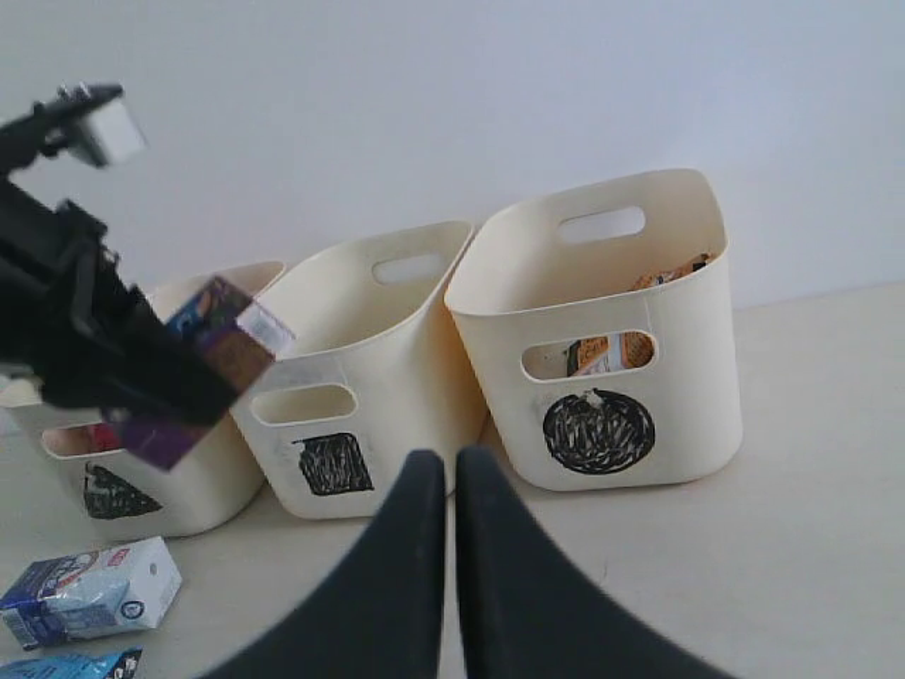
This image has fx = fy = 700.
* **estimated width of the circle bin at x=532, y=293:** 16cm
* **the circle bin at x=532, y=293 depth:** 63cm
